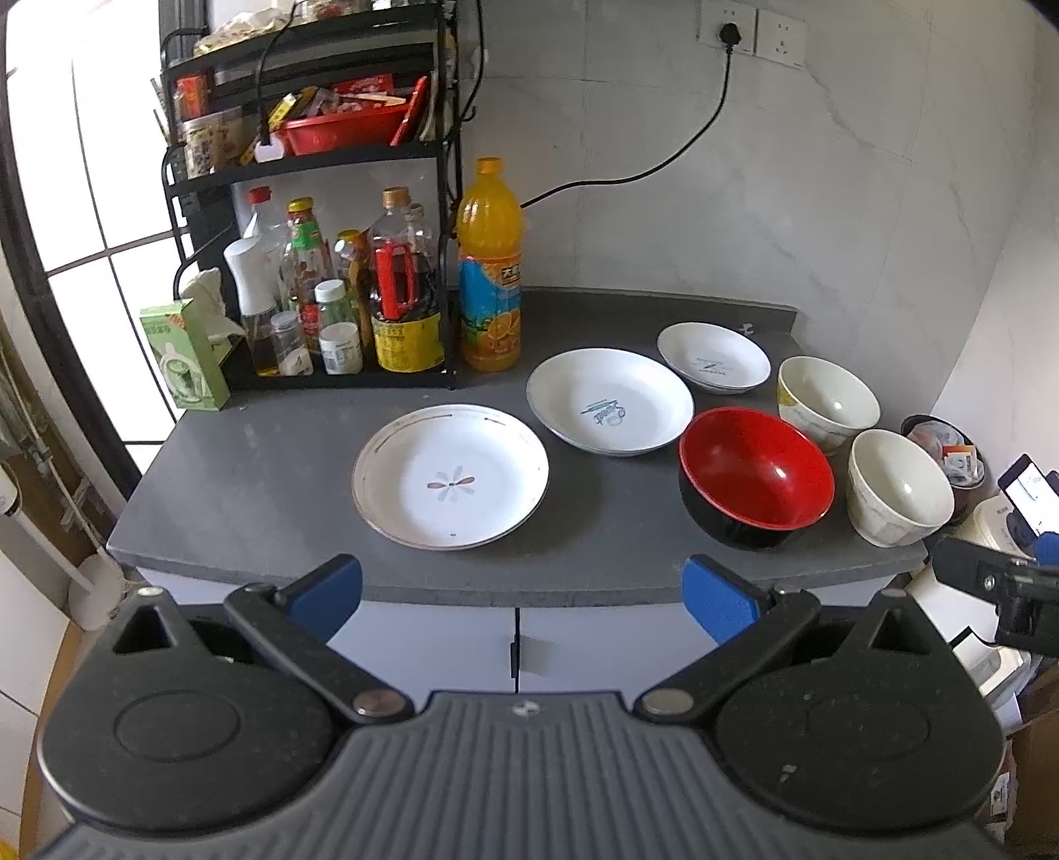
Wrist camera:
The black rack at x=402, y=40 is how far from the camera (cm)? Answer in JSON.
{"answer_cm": 49.1}
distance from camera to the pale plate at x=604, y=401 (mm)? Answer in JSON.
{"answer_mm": 624}
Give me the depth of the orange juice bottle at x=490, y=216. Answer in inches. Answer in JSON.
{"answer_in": 20.9}
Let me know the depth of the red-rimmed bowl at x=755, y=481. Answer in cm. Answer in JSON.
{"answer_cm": 50.0}
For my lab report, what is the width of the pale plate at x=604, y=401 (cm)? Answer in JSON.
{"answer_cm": 20.4}
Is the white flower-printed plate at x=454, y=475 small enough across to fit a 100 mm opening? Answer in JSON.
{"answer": false}
